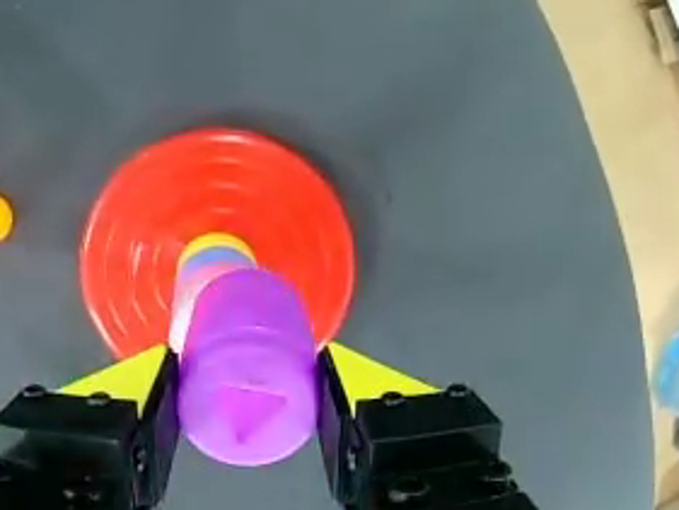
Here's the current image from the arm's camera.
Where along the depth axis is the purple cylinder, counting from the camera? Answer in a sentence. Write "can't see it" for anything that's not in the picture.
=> It's roughly 9.1 cm from the lens.
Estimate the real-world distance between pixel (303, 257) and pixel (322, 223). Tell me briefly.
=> 2.3 cm or so.
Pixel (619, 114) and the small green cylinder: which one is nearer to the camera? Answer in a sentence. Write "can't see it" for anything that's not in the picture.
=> can't see it
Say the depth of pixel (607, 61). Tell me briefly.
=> 117.7 cm or so.
